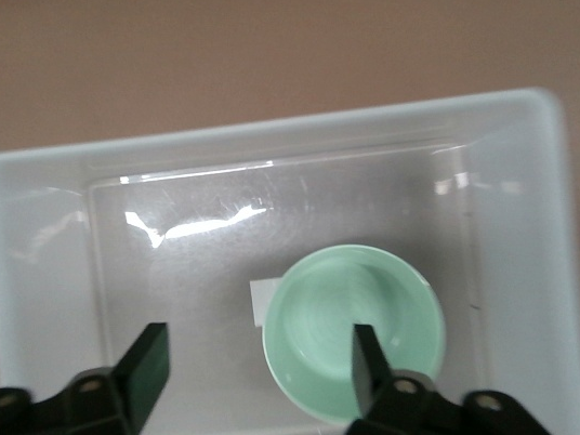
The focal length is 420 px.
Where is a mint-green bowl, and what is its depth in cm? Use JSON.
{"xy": [343, 286], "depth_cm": 32.6}
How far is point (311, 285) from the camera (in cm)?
32.6
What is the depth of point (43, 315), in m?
0.26
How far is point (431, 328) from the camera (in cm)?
28.0
